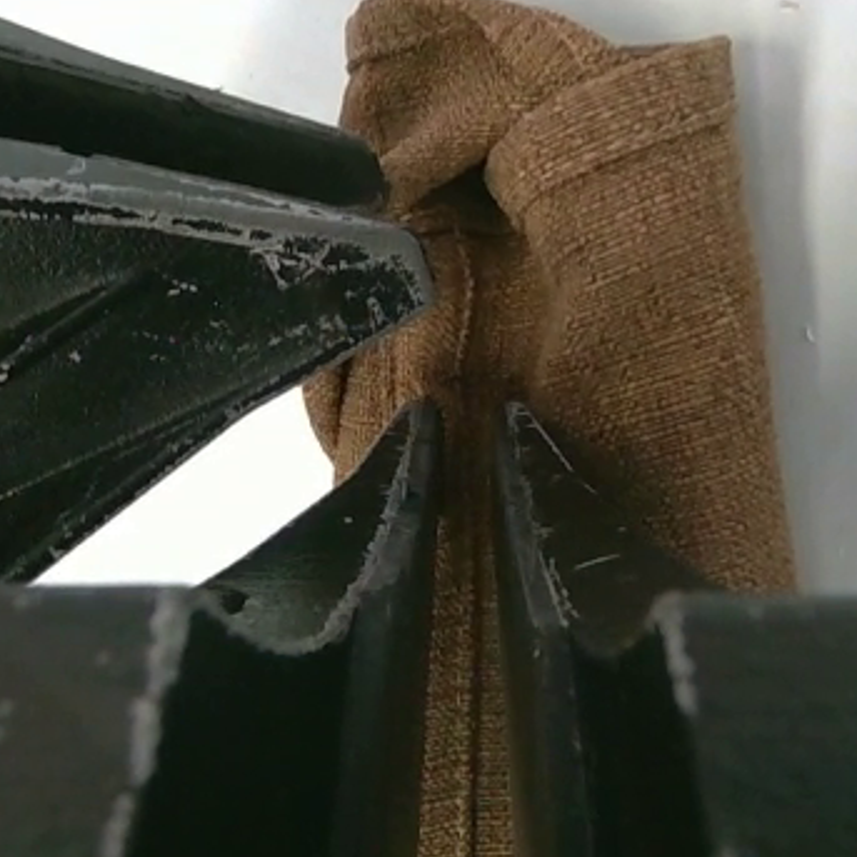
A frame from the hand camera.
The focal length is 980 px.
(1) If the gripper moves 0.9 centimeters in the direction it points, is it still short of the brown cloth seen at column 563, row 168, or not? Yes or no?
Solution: yes
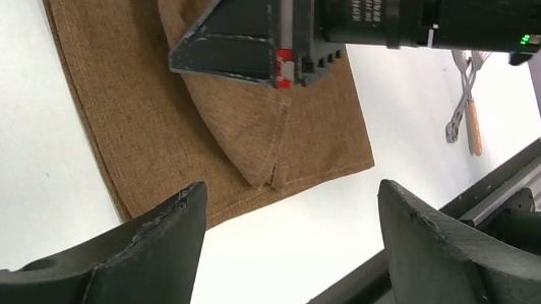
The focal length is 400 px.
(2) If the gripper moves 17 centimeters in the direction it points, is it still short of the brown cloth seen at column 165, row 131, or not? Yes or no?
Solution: no
